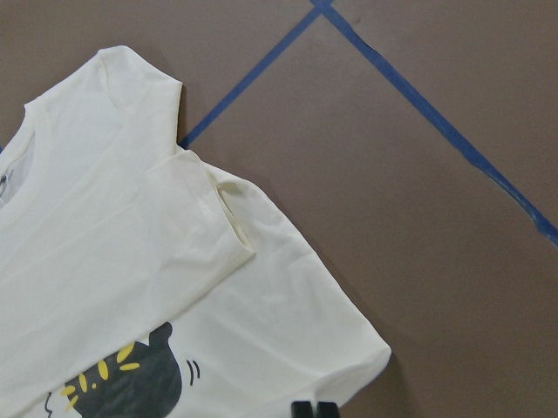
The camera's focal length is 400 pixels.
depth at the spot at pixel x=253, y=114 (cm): 36.8
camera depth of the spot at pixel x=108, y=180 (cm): 39.8
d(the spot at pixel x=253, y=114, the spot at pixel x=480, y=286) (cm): 23.2
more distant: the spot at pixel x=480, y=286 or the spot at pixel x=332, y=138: spot at pixel x=332, y=138
